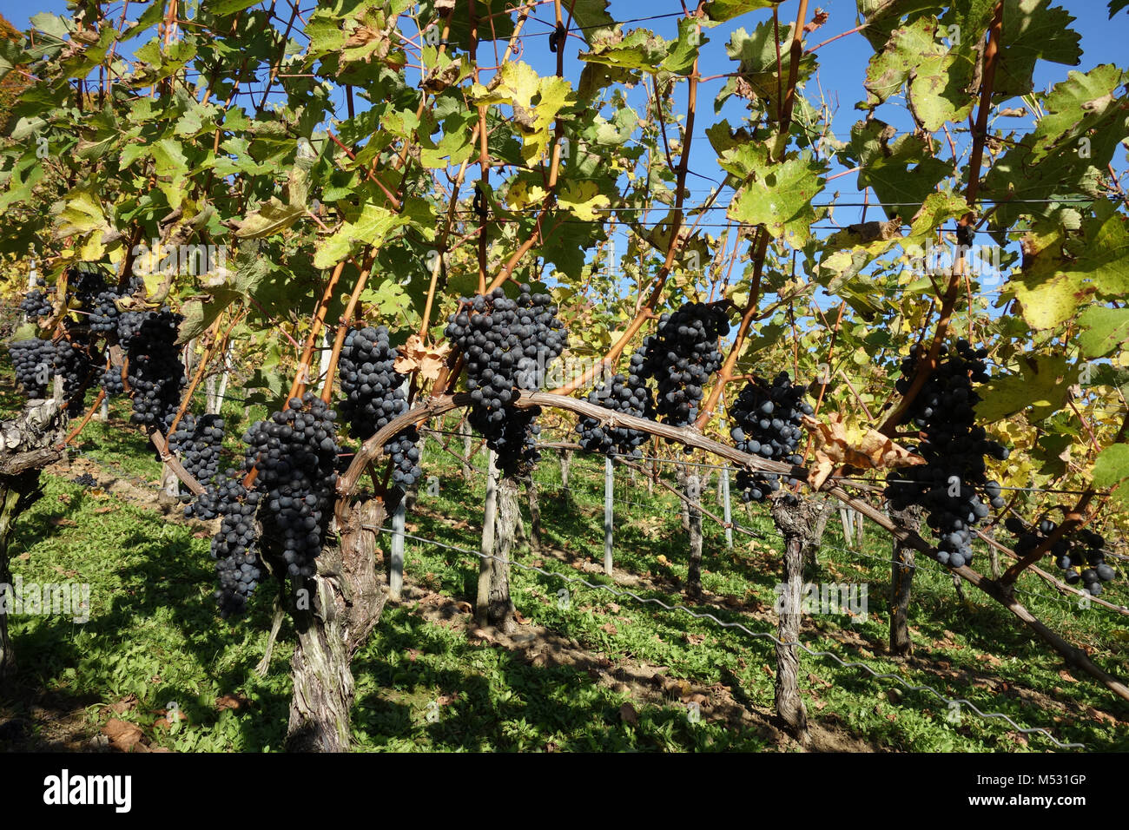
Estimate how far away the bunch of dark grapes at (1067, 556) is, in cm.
196.5
